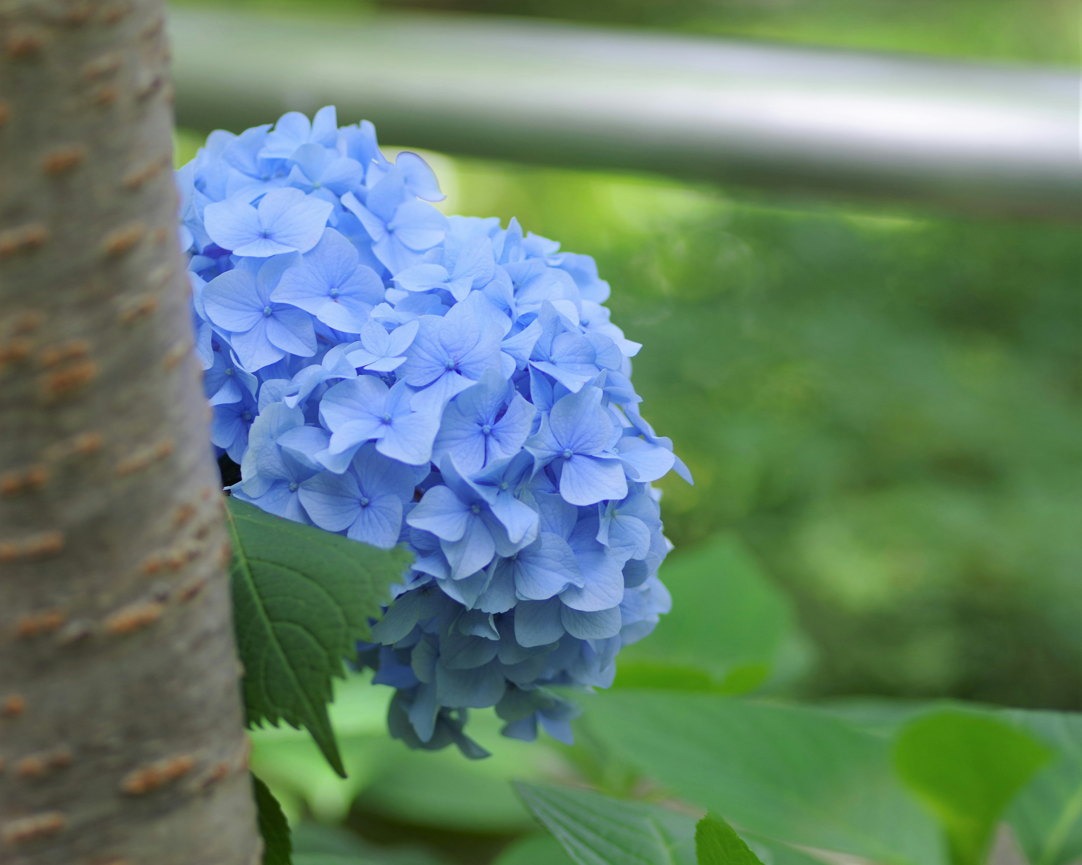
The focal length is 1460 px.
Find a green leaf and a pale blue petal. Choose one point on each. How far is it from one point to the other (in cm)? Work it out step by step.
Green leaf: at (300, 613), depth ~ 35.9 cm
Pale blue petal: at (592, 480), depth ~ 38.0 cm
Offset across the image ~ 7.9 cm
Depth offset = 38.0 - 35.9 = 2.1 cm
Straight-line distance = sqrt(offset across the image**2 + depth offset**2) = sqrt(7.9**2 + 2.1**2) = 8.2 cm
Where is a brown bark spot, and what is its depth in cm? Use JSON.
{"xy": [156, 775], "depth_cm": 31.8}
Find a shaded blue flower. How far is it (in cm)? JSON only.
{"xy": [268, 223], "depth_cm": 39.4}
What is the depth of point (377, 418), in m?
0.374
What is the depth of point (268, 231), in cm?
39.3
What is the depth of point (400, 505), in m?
0.374
